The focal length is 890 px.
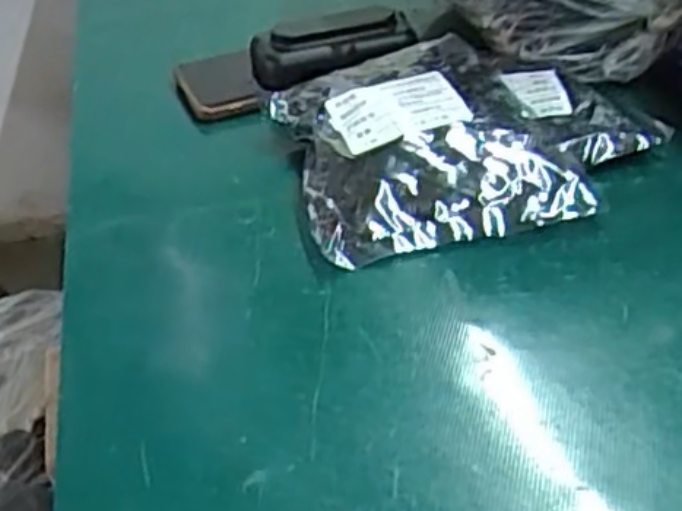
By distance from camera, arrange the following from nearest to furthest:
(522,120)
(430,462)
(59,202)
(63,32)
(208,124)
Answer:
1. (430,462)
2. (522,120)
3. (208,124)
4. (63,32)
5. (59,202)

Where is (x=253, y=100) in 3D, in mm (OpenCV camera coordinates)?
(-55, -97, 557)

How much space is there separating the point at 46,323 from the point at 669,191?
0.485 m

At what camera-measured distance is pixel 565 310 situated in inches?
15.45

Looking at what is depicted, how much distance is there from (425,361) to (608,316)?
0.280 feet

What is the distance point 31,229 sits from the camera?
5.598ft

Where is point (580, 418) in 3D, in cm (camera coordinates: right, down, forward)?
(9.3, 6.4, 34.2)

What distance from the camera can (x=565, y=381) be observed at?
14.08 inches

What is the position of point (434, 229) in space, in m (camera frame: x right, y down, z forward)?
(0.047, -0.013, 0.441)

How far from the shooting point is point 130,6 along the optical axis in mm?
769

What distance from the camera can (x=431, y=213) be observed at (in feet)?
1.460

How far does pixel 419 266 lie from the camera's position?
16.82 inches

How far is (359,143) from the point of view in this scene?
474mm

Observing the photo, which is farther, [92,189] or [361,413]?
[92,189]

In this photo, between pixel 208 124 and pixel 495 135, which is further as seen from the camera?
pixel 208 124

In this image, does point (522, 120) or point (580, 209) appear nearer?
point (580, 209)

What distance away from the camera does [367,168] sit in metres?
0.462

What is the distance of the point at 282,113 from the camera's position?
52.5cm

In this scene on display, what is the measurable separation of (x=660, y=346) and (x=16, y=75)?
4.383ft

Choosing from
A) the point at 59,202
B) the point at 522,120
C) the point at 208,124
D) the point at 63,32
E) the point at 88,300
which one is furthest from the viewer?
the point at 59,202

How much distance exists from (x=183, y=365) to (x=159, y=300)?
0.053 metres

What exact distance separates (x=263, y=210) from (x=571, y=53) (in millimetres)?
221

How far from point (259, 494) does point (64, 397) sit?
104mm
